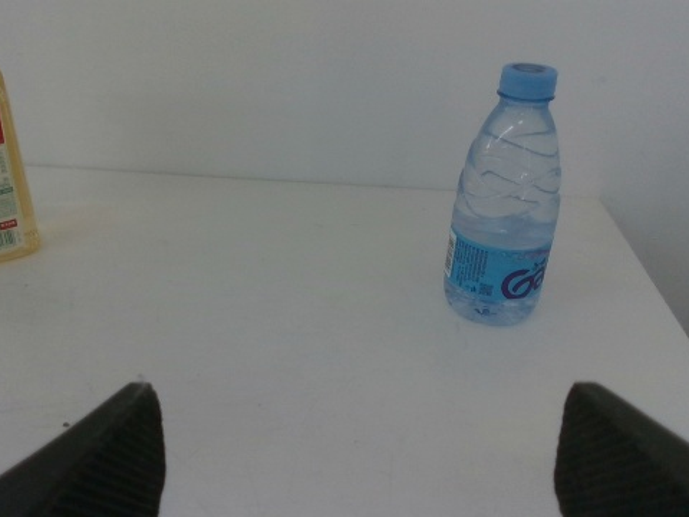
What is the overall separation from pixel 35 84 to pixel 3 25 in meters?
0.06

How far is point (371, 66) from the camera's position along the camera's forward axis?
0.58 meters

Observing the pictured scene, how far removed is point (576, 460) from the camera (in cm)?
11.2

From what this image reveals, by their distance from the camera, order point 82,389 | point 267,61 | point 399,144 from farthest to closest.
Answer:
point 399,144, point 267,61, point 82,389

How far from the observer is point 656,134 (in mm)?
599

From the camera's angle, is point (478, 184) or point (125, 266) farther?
point (125, 266)

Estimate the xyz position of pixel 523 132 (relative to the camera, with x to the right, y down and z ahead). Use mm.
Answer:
(102, -72, 376)

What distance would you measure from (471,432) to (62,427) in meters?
0.22

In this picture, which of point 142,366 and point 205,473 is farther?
point 142,366

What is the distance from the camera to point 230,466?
321 millimetres

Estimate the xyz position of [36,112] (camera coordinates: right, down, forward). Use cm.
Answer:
(-29.4, -13.9, 61.6)

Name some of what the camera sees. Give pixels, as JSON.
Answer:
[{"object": "water bottle", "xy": [504, 201]}]

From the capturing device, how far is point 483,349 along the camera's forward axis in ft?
1.37

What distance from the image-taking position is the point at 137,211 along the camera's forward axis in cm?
56.1

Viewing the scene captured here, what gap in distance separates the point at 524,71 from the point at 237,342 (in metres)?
0.23

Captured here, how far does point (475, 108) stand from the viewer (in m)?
0.60

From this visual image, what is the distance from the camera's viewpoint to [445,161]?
62.5cm

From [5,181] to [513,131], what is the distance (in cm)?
34.4
